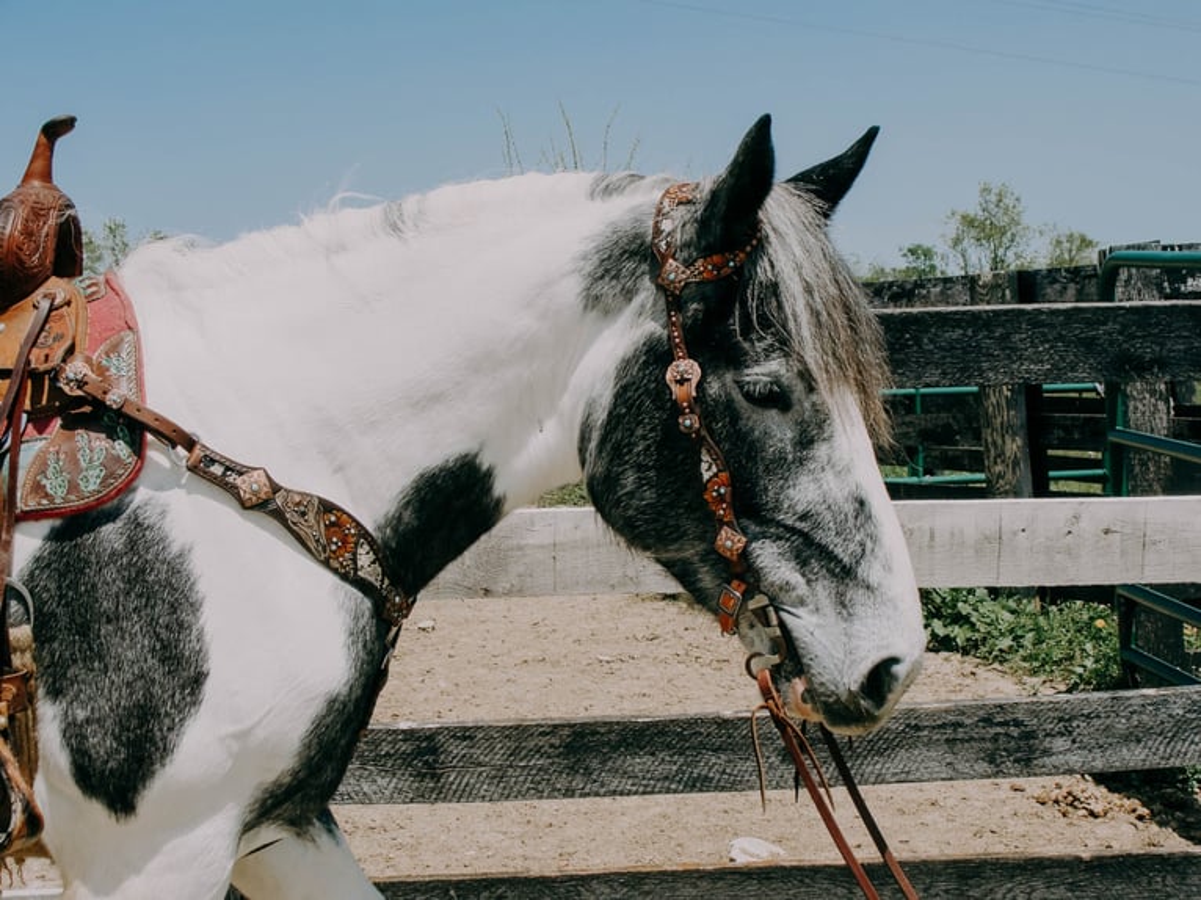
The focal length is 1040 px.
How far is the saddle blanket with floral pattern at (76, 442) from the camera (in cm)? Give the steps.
Endpoints: (87, 278), (78, 514)
True size ≈ 36.3 cm
Size in pixels = √((87 − 78)² + (514 − 278)²) = 236 px
Distance from the camera = focal length × true size ÷ size in pixels = 1040 × 36.3 ÷ 236 = 160.0 cm
